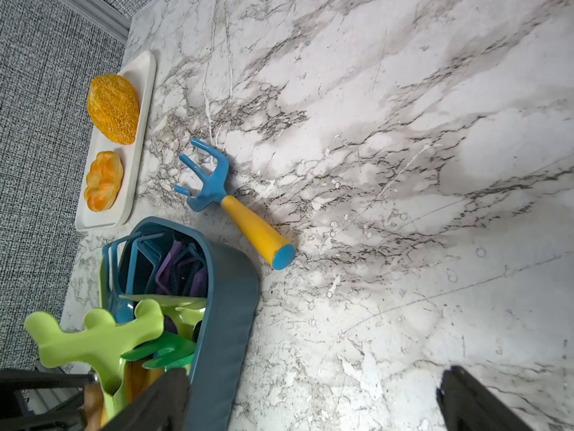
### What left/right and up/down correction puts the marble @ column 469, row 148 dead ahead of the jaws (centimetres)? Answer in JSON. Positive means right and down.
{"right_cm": 11, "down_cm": -5}

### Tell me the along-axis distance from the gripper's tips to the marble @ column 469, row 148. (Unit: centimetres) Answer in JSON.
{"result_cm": 13}

